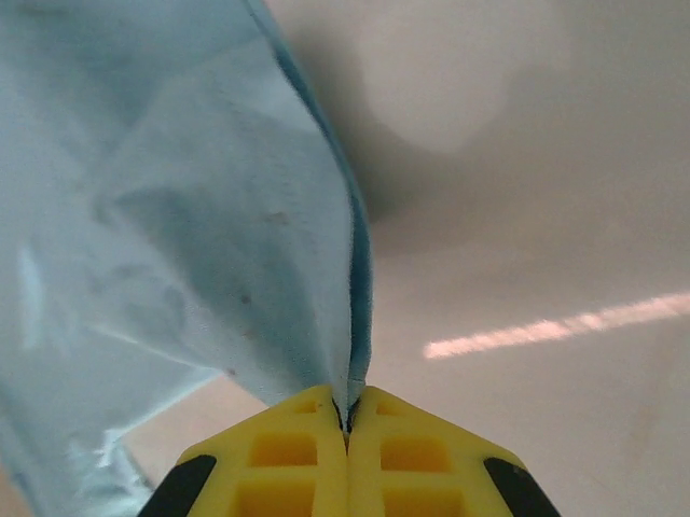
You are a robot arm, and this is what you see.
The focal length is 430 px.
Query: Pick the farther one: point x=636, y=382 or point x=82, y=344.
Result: Point x=82, y=344.
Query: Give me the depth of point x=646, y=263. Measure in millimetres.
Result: 93 millimeters.
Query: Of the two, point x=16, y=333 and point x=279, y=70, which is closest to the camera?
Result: Point x=279, y=70.
